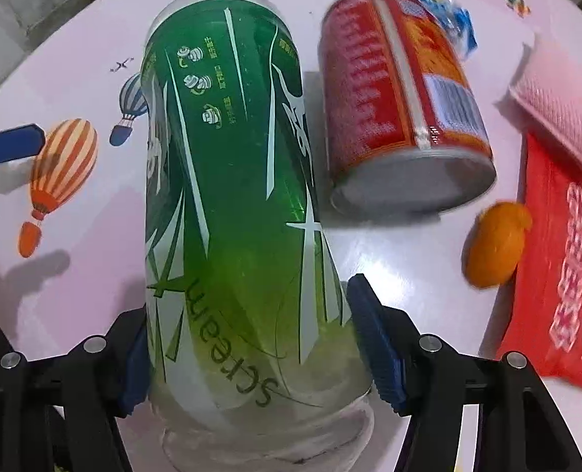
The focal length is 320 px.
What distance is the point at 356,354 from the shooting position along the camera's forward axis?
8.4 centimetres

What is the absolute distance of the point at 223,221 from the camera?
0.081 metres

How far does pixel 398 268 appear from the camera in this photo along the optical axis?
0.497ft

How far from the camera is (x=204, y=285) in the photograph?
7.5cm

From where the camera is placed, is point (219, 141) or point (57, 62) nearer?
point (219, 141)

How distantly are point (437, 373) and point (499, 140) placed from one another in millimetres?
164

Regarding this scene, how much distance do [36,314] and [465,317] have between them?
243 mm

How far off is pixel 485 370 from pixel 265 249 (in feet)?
0.239

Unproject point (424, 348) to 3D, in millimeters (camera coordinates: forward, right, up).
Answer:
(77, 36, -31)

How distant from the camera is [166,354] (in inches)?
2.88

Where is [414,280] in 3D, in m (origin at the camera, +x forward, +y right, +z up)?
(0.150, 0.062, -0.023)

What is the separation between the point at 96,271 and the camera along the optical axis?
0.488ft

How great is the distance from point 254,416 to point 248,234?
4.7 cm

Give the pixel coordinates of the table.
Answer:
(386, 246)

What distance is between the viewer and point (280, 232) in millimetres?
83

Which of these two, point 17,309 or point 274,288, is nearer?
point 274,288

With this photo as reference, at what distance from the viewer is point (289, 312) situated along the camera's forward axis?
7.8 cm

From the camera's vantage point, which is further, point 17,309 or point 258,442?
point 17,309
